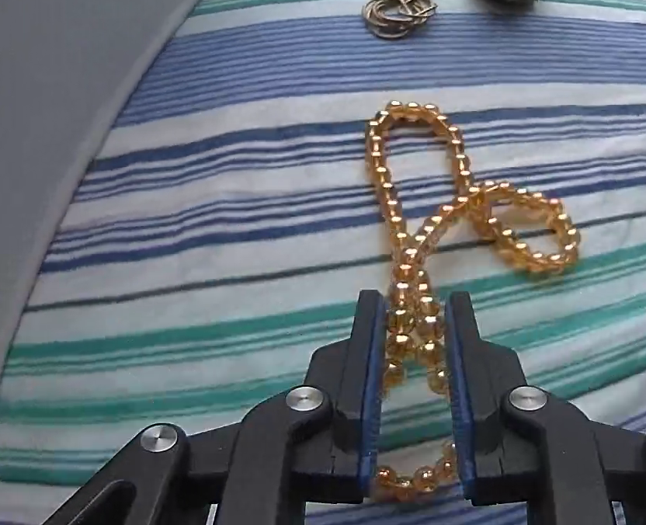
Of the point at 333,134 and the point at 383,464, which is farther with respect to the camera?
the point at 333,134

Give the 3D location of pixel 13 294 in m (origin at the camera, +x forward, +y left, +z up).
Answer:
(0.148, 0.113, -0.016)

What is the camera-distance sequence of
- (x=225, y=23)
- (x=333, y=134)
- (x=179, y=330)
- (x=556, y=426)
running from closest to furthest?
(x=556, y=426), (x=179, y=330), (x=333, y=134), (x=225, y=23)

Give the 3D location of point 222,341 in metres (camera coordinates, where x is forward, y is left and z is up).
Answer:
(0.152, 0.033, -0.026)

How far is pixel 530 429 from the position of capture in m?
0.07

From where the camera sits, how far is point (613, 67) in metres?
0.20

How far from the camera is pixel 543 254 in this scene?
0.527 feet

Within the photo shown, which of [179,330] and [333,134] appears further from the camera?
[333,134]

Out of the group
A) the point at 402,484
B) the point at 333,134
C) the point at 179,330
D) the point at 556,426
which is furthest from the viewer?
the point at 333,134

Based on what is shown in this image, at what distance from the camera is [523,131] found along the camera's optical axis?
183mm

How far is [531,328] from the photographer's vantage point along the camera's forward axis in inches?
5.97

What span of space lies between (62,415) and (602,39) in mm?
307

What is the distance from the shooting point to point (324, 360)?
0.319 ft

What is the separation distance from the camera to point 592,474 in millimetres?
61

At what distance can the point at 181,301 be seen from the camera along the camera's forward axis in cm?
15.7

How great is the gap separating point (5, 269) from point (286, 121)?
0.403 ft

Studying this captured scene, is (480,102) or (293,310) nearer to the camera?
(293,310)

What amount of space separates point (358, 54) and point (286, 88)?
0.126 ft

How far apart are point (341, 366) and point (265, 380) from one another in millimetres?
59

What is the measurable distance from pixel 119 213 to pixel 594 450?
0.17m

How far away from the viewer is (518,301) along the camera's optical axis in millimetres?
155

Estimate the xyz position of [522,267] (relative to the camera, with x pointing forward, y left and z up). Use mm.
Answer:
(160, -70, -3)

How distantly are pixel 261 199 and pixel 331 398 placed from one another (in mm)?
102
